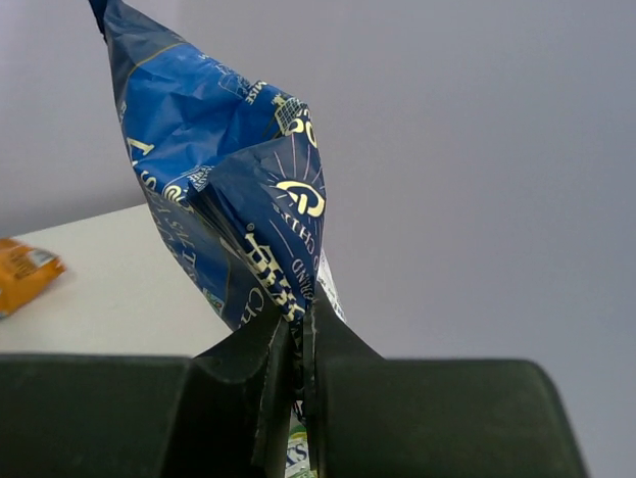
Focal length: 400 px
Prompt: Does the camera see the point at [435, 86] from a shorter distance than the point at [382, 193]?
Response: yes

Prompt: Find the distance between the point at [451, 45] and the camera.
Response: 48 centimeters

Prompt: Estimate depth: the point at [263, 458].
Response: 7 centimeters

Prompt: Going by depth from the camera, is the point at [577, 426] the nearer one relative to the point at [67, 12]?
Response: yes

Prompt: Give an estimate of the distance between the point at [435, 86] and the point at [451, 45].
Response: 5 centimeters

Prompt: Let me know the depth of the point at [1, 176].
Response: 75 centimeters

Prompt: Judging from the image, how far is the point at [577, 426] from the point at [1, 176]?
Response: 102 centimeters

